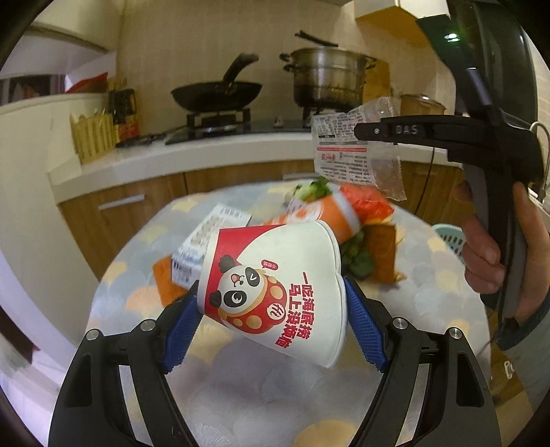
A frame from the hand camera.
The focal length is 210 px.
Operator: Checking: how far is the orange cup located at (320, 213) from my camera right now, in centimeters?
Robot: The camera is 21.3 cm from the orange cup located at (320, 213).
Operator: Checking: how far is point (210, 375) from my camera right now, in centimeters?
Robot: The camera is 15.0 cm from point (210, 375).
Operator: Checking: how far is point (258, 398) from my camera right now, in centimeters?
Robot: The camera is 13.5 cm from point (258, 398).
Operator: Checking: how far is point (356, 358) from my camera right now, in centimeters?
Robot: The camera is 16.3 cm from point (356, 358).
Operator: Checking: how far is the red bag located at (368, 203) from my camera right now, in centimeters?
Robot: The camera is 26.9 cm from the red bag located at (368, 203).
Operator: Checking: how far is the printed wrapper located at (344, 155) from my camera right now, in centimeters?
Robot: The camera is 23.6 cm from the printed wrapper located at (344, 155).
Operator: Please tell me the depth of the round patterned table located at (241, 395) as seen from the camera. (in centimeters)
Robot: About 13.7 cm from the camera.
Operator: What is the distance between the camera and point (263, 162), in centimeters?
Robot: It's about 46.8 cm away.
